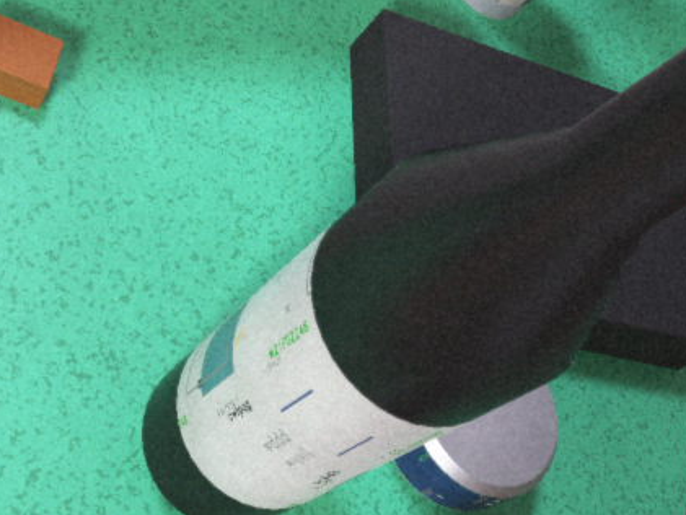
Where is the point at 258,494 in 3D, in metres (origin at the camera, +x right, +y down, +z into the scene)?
(-0.031, 0.086, 0.374)

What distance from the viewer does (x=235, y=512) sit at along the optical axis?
0.396m

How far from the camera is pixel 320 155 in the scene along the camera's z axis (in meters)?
0.530

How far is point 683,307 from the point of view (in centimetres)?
56.3

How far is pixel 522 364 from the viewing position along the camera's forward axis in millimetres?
271

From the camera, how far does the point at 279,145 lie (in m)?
0.519

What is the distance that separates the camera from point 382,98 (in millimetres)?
524

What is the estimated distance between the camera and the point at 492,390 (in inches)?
10.90

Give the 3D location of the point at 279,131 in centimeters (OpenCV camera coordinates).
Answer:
(-3.3, -6.6, 52.3)

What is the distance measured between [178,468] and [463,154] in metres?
0.188

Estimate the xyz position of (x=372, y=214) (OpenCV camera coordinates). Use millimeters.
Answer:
(8, -12, 280)

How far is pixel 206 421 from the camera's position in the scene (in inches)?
14.40

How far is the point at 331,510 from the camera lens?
0.448 m
